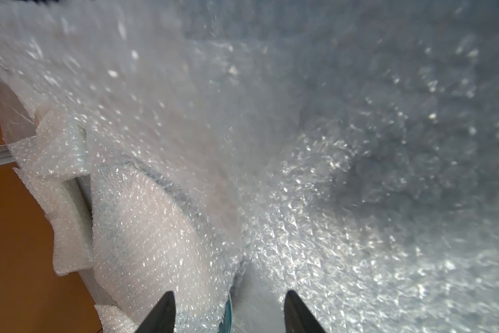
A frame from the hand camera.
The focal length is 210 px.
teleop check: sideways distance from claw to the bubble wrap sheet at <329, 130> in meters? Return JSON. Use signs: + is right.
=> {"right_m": 0.047}
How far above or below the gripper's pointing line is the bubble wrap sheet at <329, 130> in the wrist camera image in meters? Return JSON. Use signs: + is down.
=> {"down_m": -0.064}
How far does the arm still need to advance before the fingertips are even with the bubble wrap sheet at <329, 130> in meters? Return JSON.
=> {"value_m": 0.040}
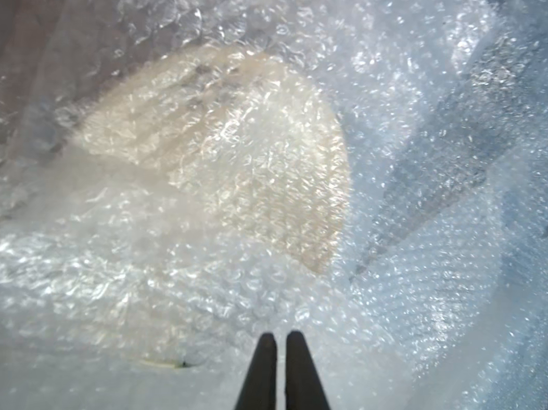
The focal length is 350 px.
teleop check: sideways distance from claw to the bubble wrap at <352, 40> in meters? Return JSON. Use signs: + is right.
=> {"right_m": 0.036}
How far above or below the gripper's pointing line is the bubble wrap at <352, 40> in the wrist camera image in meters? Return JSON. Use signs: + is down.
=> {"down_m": -0.055}
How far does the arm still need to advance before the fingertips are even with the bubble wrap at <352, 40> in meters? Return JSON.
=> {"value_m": 0.125}
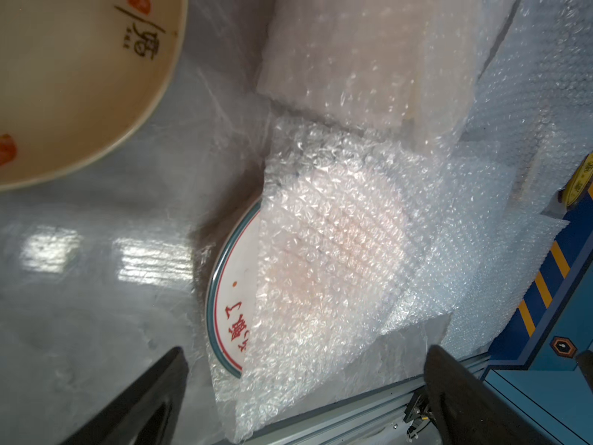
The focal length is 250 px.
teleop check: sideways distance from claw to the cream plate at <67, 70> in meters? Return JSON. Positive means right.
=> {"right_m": -0.091}
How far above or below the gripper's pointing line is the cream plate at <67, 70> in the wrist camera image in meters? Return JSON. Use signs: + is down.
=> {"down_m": -0.093}
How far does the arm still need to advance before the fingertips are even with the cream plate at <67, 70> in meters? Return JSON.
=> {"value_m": 0.045}
